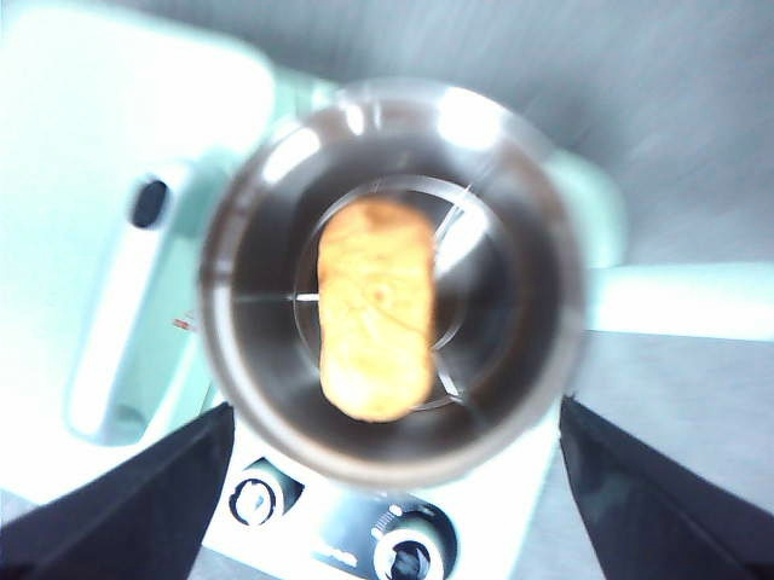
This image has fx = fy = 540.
Q: What is the two-direction offset between the gripper axis and the tan potato at pixel [375, 262] in millimeters? A rough figure will do.
A: left 9 millimetres / up 3 millimetres
Q: how much further forward from the jaw tips to the tan potato at pixel [375, 262]
Measure in millimeters. A rough figure will do.
A: 101 millimetres
